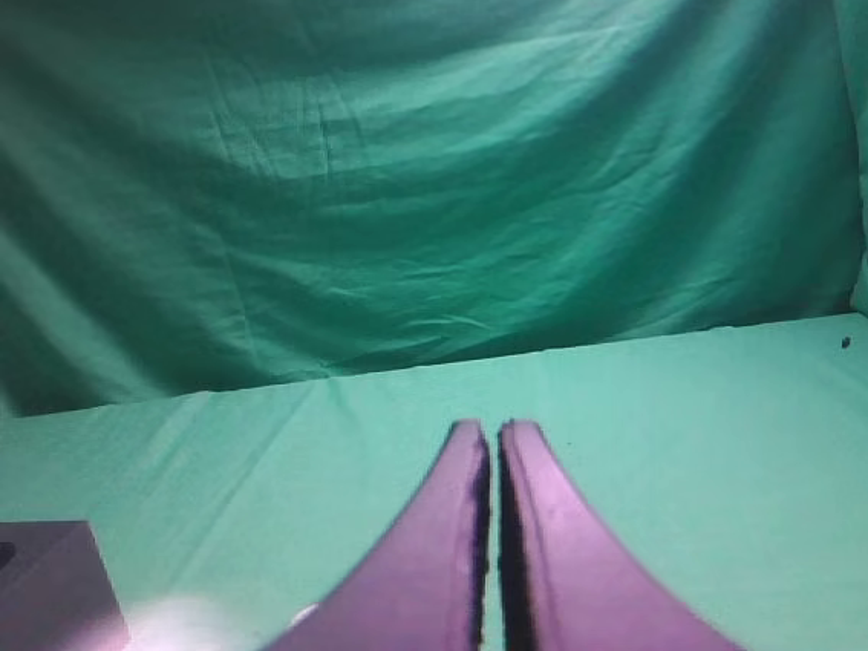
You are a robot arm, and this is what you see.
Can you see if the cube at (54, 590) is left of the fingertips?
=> yes
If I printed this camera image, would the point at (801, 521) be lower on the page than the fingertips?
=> yes
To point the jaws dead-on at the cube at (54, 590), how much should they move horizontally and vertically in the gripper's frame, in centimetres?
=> left 21.6 cm and down 23.9 cm
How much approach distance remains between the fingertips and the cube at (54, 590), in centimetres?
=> 18.4 cm
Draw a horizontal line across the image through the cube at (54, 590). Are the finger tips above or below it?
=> above
